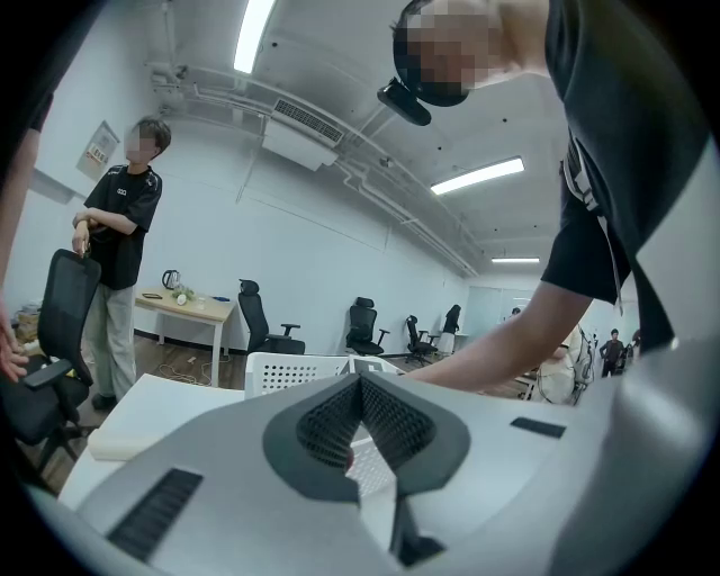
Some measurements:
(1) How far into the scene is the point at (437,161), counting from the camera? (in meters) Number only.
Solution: 2.45
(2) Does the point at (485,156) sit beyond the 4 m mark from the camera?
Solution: no
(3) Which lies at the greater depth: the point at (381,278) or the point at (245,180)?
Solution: point at (381,278)
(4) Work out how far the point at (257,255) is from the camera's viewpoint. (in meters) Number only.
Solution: 2.16
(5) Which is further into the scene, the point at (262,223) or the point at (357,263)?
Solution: point at (357,263)
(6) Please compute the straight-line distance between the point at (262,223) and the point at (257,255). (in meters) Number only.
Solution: 0.48
